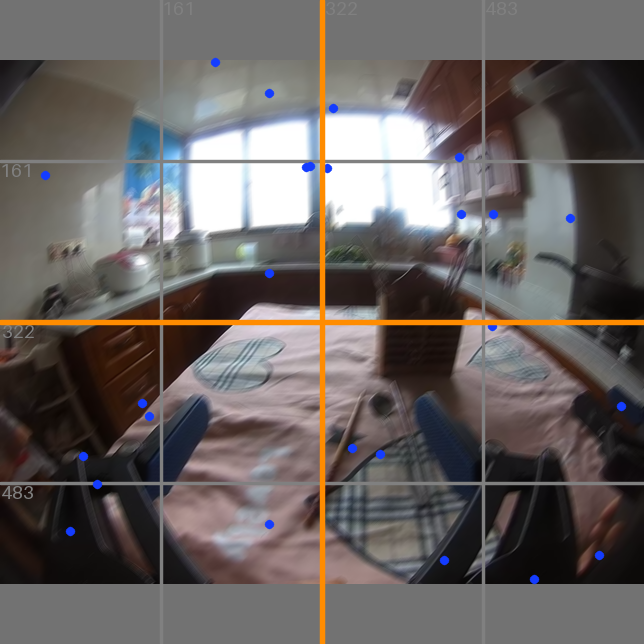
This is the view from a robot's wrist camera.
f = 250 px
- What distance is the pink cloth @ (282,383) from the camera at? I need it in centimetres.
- ~39 cm
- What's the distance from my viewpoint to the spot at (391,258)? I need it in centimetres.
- ~179 cm
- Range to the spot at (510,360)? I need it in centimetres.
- ~40 cm
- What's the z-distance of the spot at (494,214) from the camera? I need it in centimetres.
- ~126 cm
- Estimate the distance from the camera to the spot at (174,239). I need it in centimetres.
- ~205 cm
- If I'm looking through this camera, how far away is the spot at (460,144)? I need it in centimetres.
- ~106 cm
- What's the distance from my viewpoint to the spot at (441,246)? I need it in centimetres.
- ~176 cm
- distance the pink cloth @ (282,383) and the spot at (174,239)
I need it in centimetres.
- ~227 cm
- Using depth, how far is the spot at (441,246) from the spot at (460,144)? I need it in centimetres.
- ~88 cm
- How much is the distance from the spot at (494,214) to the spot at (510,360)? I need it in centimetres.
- ~149 cm
